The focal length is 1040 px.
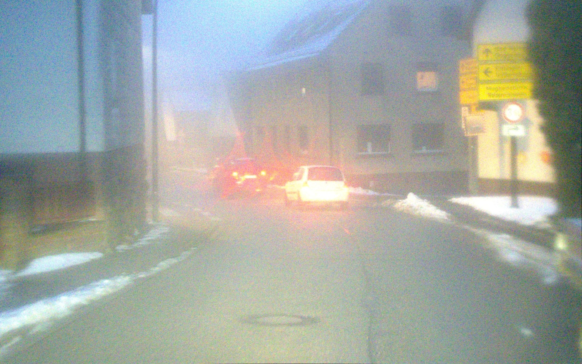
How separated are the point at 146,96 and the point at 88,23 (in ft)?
25.1

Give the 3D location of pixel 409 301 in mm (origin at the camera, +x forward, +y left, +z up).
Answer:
(11583, -1347, -1366)

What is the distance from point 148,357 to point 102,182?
7629 millimetres

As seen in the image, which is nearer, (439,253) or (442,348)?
(442,348)

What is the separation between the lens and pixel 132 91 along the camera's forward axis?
19.1 m

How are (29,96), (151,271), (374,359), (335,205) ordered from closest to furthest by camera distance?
(374,359) → (151,271) → (29,96) → (335,205)

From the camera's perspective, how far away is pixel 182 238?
19.2 metres

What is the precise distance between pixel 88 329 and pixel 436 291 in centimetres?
485

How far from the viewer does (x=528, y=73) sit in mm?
27824

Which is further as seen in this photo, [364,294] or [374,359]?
[364,294]

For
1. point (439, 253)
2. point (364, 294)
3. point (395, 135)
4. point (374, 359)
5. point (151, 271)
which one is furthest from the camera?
point (395, 135)

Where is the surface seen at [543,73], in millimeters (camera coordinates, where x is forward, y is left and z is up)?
(27755, -6783, 2788)

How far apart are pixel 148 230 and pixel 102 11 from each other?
20.9 ft

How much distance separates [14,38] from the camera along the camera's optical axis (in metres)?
15.3

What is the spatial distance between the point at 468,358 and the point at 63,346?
127 inches

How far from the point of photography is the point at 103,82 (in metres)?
15.4

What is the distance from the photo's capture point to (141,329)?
9310mm

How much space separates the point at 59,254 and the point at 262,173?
3121 cm

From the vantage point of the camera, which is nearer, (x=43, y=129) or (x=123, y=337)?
(x=123, y=337)

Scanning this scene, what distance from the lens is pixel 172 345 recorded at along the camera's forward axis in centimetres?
863

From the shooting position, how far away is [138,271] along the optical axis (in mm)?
14000

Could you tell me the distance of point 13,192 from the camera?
12932 mm

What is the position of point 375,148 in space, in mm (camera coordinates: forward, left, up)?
(50198, -4193, 1432)
